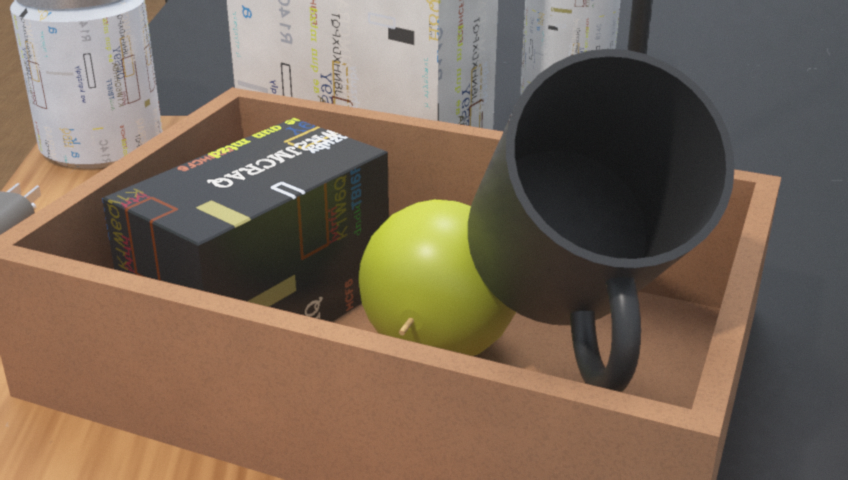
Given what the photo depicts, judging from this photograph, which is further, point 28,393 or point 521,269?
point 28,393

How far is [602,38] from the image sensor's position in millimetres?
702

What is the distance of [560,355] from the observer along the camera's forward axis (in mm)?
479

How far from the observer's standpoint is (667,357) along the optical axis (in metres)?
0.48

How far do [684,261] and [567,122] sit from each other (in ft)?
0.43

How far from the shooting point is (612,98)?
1.285 ft

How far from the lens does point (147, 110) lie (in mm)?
661

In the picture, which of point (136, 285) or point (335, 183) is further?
point (335, 183)

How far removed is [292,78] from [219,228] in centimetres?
26.8

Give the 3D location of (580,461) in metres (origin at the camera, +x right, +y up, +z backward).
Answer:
(0.053, -0.075, -0.347)

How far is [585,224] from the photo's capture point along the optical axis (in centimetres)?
43.8

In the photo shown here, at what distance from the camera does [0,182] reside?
2.69m

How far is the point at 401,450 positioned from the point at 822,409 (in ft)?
0.65

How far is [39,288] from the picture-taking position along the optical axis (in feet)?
1.36

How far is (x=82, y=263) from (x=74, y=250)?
55 mm

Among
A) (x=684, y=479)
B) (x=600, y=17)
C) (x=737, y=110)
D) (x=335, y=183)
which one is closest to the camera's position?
(x=684, y=479)

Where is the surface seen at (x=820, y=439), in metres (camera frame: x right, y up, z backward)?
(0.168, -0.085, -0.433)
